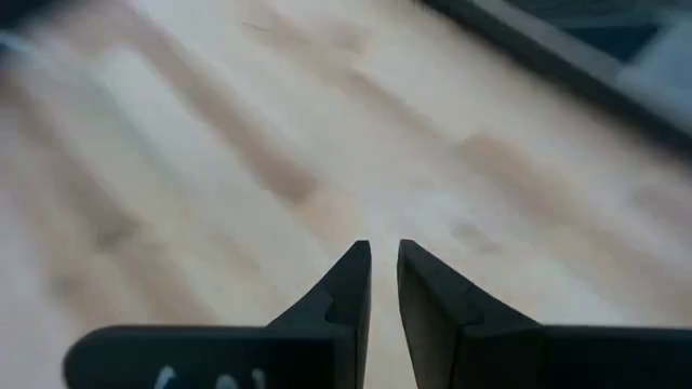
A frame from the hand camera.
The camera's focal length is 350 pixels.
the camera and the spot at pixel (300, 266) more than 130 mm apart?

yep

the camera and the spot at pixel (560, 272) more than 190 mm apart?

yep

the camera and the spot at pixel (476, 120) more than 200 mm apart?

yep

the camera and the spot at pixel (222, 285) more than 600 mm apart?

nope

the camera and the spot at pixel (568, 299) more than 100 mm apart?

yep

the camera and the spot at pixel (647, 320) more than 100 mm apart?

yep

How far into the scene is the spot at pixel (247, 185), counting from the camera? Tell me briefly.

From the viewpoint of this photo, the spot at pixel (247, 185) is 282 mm away.

